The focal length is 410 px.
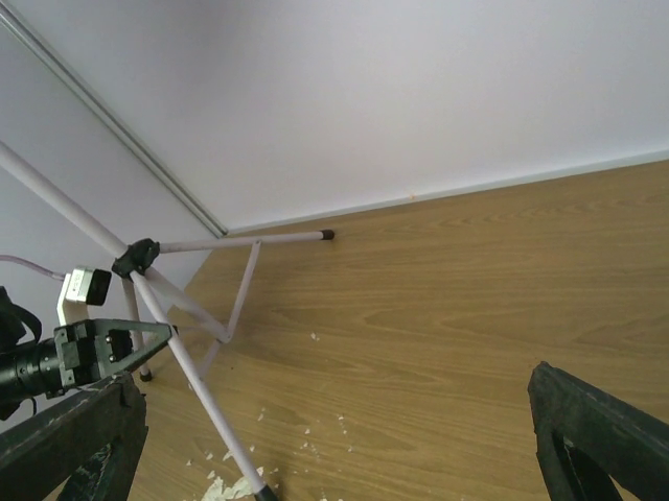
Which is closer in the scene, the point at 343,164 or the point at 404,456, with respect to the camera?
the point at 404,456

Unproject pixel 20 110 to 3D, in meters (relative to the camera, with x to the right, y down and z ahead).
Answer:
(-0.590, -0.266, 0.755)

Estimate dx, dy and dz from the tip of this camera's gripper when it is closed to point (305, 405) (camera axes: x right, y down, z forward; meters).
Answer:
(-0.037, 0.154, 0.400)

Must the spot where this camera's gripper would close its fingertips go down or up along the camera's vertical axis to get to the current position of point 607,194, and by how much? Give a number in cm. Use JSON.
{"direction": "up", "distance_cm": 9.9}

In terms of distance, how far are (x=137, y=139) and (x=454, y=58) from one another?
706 mm

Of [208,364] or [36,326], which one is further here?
[208,364]

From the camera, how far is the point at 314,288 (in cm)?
65.0

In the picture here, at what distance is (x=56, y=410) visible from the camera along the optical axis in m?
0.071

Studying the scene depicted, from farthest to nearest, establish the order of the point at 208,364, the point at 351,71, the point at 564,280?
1. the point at 208,364
2. the point at 351,71
3. the point at 564,280

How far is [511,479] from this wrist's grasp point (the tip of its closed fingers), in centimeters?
30.8

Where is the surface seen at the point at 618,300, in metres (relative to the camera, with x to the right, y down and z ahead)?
(0.261, 0.044, 0.375)

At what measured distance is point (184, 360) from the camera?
1.502 feet

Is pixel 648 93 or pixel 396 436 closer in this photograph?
pixel 396 436

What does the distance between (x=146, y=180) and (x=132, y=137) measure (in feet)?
0.319

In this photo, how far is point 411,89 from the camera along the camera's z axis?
0.548 m

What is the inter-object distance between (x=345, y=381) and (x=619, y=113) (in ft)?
1.465

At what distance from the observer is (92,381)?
425 mm

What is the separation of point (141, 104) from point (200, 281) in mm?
380

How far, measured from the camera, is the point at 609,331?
1.182ft

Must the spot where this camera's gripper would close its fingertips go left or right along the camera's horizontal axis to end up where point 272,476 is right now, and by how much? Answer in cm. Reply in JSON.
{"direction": "left", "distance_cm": 7.1}

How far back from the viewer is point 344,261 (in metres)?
0.657

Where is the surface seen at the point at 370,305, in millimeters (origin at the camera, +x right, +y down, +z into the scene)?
(46, 72, 554)

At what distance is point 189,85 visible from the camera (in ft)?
2.324

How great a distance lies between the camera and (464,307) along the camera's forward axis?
466 mm

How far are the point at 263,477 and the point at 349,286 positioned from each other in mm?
271

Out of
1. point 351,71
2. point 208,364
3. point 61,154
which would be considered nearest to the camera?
point 351,71

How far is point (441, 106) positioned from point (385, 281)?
0.249m
